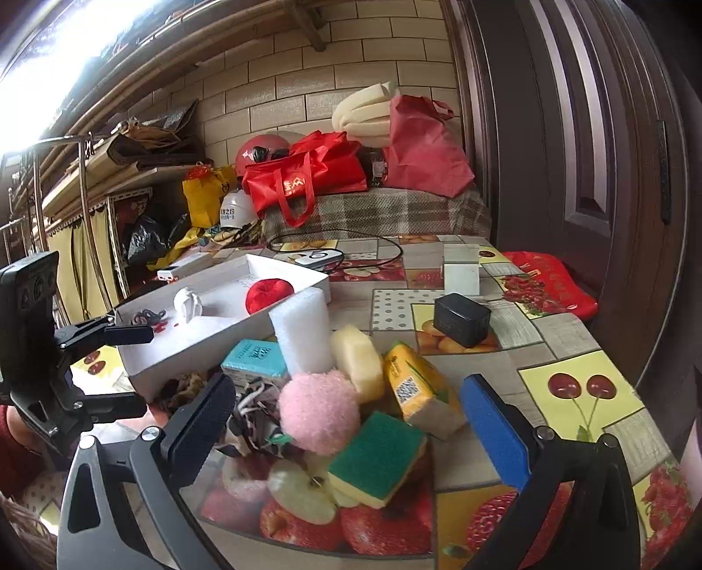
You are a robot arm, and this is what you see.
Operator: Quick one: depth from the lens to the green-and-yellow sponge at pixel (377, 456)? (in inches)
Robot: 5.7
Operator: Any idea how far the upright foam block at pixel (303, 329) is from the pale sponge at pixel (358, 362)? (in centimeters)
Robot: 5.2
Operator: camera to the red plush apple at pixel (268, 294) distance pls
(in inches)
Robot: 13.3
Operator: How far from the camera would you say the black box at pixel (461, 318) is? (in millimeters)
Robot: 276
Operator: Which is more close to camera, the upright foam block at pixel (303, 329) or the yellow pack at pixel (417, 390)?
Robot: yellow pack
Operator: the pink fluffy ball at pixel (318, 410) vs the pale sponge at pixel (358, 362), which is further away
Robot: pale sponge
